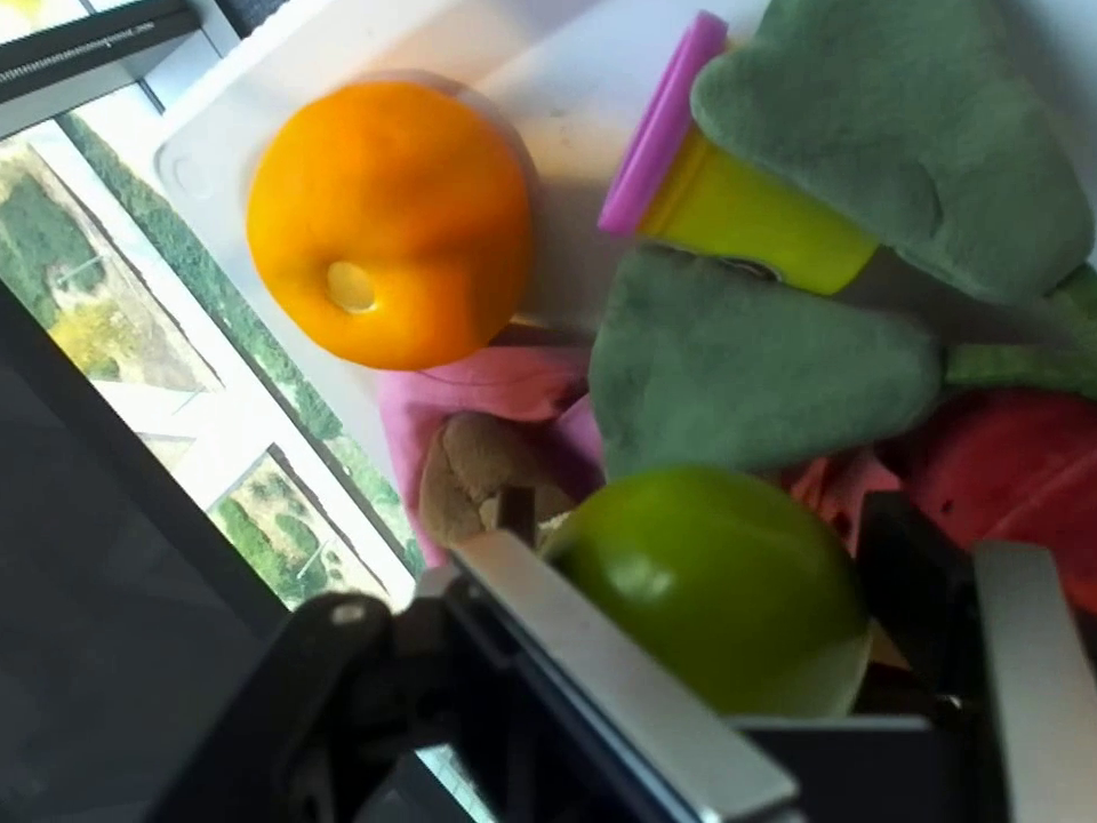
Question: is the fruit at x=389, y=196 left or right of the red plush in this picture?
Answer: left

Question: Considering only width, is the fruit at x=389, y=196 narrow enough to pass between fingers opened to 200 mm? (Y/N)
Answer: Y.

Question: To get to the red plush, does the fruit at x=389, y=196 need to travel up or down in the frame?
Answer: down

